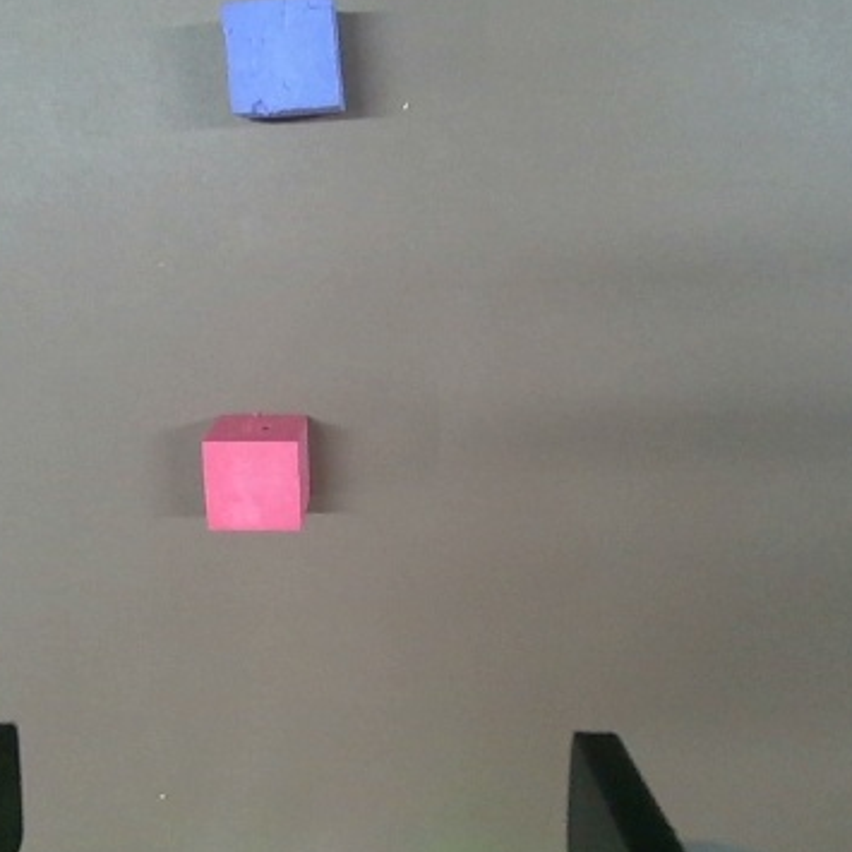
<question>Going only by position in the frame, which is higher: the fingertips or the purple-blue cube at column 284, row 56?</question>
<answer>the purple-blue cube at column 284, row 56</answer>
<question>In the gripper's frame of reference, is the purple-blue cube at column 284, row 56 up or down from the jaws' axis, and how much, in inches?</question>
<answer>9.4 in up</answer>
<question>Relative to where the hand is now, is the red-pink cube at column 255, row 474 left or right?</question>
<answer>left</answer>
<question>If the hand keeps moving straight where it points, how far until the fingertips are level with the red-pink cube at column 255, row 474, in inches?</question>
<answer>about 16.4 in</answer>
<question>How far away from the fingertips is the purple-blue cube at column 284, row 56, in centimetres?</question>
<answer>about 44.0 cm</answer>
